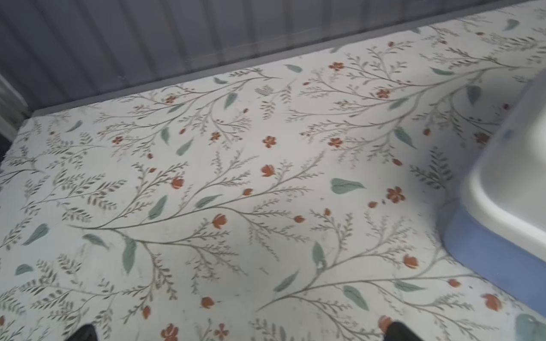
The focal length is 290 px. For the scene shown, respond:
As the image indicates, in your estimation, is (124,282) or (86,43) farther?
(86,43)

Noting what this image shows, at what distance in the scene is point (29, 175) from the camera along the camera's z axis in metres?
0.361

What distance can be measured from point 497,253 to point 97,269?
13.30 inches

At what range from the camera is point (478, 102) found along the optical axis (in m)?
0.340

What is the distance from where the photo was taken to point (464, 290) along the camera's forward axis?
23.9 cm

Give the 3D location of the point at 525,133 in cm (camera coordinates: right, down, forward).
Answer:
(12.8, -1.8, 16.4)

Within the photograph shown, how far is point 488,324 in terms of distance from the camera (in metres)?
0.225

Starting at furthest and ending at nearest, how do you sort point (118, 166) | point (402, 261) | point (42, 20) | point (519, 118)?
point (42, 20) → point (118, 166) → point (402, 261) → point (519, 118)

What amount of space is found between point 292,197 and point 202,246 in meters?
0.101

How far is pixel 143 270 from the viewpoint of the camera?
0.272 m

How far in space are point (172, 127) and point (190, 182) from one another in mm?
97

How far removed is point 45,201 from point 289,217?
12.00 inches

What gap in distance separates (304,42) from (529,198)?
0.379 metres

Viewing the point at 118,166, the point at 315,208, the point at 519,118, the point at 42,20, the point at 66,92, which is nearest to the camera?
the point at 519,118

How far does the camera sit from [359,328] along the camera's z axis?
9.00 inches

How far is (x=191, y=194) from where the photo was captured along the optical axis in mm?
315

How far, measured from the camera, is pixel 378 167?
0.308 meters

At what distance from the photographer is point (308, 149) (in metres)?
0.331

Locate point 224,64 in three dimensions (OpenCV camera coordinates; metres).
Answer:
(-0.083, -0.166, 0.481)

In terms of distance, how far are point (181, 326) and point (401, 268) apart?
19.0 centimetres

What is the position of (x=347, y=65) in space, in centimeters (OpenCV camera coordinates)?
(9.7, -13.1, 40.3)

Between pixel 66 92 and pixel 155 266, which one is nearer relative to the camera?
pixel 155 266

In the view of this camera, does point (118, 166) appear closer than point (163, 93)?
Yes
